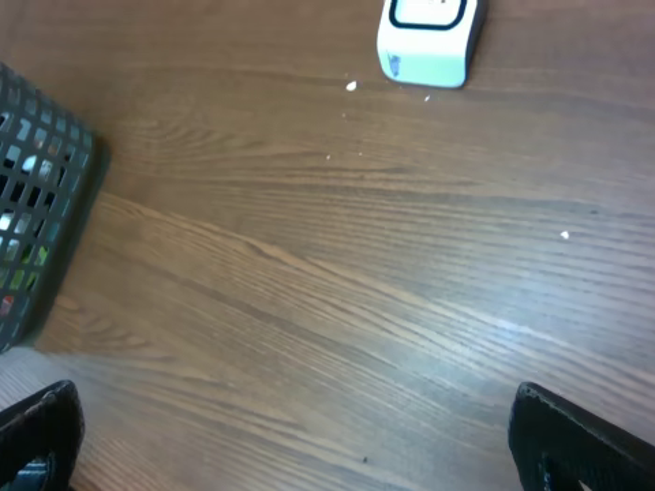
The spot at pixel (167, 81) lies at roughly 63.2 cm from the camera.
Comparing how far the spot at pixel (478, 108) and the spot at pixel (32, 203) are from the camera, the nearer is the spot at pixel (478, 108).
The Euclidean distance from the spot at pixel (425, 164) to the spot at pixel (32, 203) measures 48.5 cm.
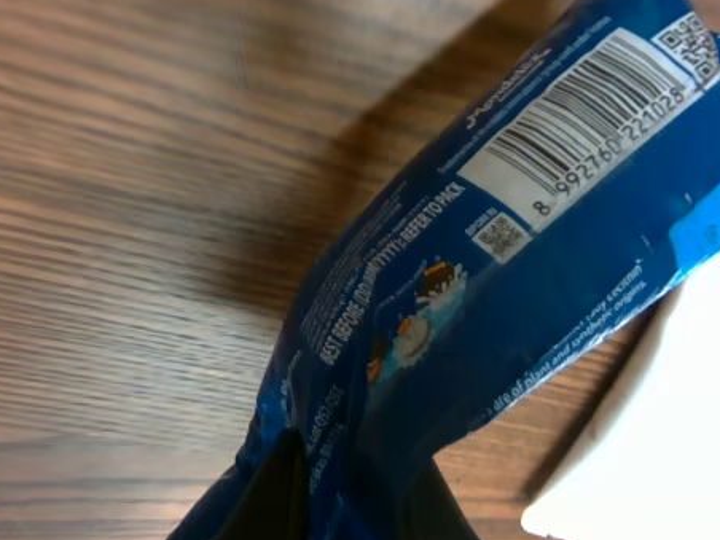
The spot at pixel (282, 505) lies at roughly 6.5 cm from the camera.
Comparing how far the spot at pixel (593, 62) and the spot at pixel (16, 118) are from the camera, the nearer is the spot at pixel (593, 62).
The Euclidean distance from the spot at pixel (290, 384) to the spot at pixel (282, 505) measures 3.0 cm.
